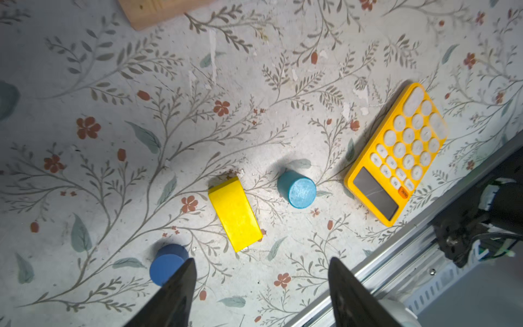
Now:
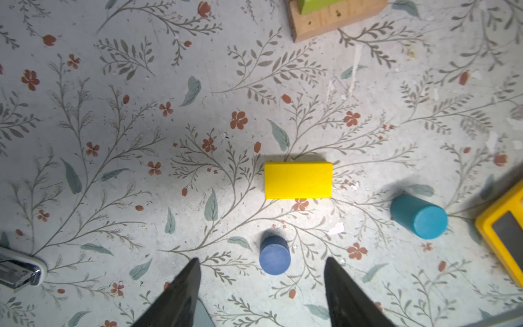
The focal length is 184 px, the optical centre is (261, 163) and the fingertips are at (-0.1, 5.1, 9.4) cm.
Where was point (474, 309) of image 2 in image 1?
[359, 251]
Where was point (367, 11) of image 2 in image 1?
out of view
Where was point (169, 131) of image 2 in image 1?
out of view
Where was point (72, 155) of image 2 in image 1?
out of view
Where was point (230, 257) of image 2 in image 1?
[122, 282]
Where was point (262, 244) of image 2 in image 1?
[155, 258]
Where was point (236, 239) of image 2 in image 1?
[123, 262]
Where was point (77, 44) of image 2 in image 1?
out of view
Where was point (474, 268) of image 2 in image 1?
[353, 219]
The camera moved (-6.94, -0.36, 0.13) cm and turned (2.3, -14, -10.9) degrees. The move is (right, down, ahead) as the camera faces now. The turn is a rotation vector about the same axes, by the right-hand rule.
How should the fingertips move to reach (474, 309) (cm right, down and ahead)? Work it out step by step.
Same point in image 1: (359, 251)
Lens distortion: small
Corrected for the turn = (359, 251) rotated by (-2.3, 14, 10.9) degrees = (405, 302)
Parallax in x = 405 - 474 = -69 px
Pixels from centre = 405 - 261 = 144 px
Depth = (focal length * move right - pixels from centre * move ahead) / parallax = (184 * (-6.94) - 144 * 0.13) / (-69) = (-1276.96 - 18.72) / (-69) = -1295.68 / (-69) = 18.8 cm
Right of the camera ≈ 21.8 cm
Down from the camera ≈ 14.0 cm
From the fingertips = (right, down, depth) - fingertips = (21.8, 14.0, 18.8) - (-0.1, 5.1, 9.4) = (21.9, 8.9, 9.4) cm
Between the fingers? no
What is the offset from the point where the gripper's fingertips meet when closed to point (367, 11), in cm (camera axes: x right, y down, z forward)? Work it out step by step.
Same point in image 1: out of view, so can't triangulate
Depth ≈ 14.8 cm
Right of the camera ≈ 8.5 cm
Down from the camera ≈ -11.5 cm
From the fingertips = (right, down, depth) - fingertips = (8.5, -11.5, 14.8) - (-0.1, 5.1, 9.4) = (8.6, -16.6, 5.4) cm
Between the fingers? no
